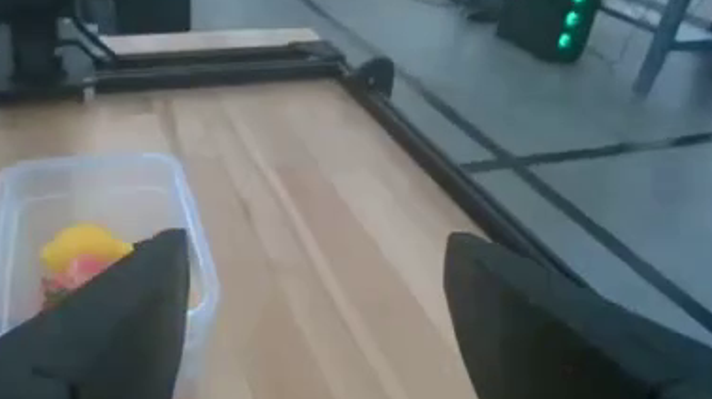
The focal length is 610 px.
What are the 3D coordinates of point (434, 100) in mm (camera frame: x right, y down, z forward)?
(337, -446, 2828)

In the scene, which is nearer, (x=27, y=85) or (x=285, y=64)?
(x=27, y=85)

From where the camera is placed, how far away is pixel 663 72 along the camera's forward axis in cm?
346.6

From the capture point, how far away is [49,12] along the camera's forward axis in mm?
477

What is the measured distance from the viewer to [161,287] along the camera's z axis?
3.30 inches

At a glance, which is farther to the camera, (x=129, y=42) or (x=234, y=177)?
(x=129, y=42)

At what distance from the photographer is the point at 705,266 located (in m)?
2.02

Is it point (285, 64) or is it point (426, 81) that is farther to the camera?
point (426, 81)

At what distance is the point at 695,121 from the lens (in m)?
2.96

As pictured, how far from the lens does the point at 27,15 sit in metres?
0.47

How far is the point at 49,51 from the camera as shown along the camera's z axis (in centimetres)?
61.9

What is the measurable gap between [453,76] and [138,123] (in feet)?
8.66

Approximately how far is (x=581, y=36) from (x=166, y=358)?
3508 mm

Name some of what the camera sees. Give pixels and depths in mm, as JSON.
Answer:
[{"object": "tub", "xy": [87, 251], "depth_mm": 399}]

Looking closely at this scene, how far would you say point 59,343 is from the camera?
0.06m

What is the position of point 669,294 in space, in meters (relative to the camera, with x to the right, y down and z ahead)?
(0.855, 0.261, 1.868)

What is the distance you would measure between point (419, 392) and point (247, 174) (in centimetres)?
27.5

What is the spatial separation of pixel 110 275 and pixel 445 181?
1.735 feet
